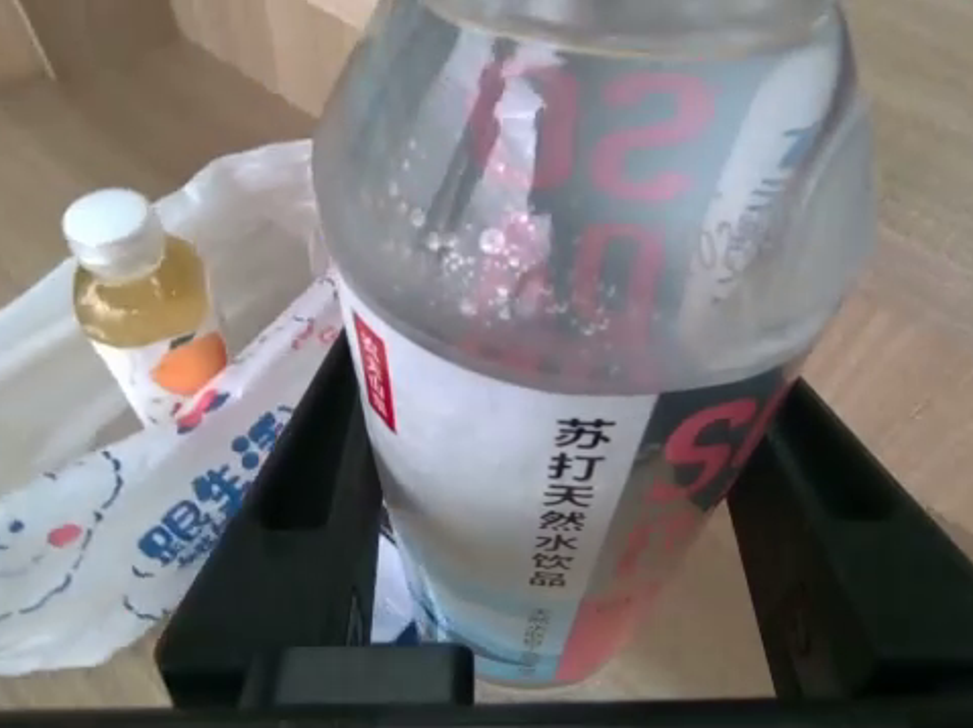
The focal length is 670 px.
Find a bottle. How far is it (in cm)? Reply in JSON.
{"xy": [145, 310], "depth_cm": 31.9}
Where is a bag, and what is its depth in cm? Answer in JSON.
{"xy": [27, 535], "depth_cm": 29.8}
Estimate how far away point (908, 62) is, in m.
0.256
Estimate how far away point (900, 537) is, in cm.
7.5
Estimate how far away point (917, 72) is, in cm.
25.2
